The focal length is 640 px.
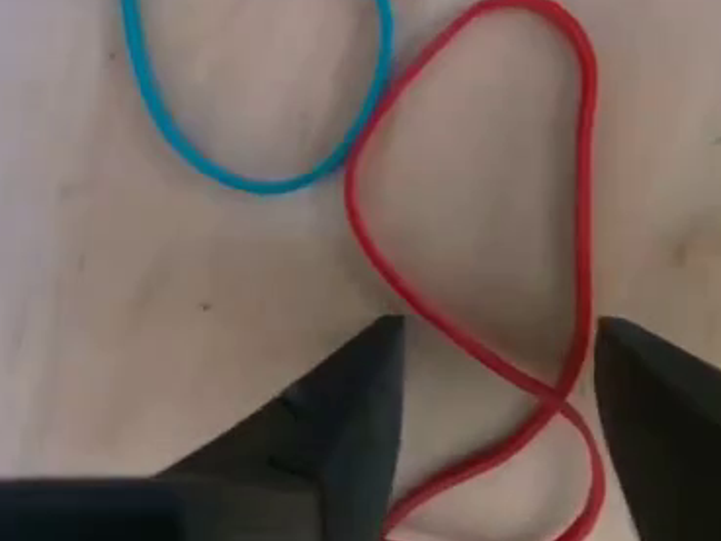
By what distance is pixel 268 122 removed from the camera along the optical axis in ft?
0.274

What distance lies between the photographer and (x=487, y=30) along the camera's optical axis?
0.079 meters

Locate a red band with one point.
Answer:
(483, 245)

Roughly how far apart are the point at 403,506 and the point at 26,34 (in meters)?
0.080

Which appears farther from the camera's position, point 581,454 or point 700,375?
point 581,454

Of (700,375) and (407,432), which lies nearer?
(700,375)

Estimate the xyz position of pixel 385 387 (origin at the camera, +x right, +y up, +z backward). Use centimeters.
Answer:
(0.4, -1.5, -8.4)

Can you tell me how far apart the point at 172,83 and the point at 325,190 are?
0.023 meters

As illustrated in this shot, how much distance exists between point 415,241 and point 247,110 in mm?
27

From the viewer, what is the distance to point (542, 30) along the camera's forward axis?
7.9 centimetres

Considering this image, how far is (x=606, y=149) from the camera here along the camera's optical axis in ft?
0.267

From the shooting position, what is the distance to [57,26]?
0.083 meters

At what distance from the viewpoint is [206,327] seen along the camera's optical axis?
0.280 ft

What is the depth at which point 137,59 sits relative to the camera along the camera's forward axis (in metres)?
0.083

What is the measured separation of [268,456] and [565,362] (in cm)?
4.6

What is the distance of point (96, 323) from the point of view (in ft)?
0.285

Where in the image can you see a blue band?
(219,69)

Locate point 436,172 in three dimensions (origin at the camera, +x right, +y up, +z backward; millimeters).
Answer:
(10, 13, -84)
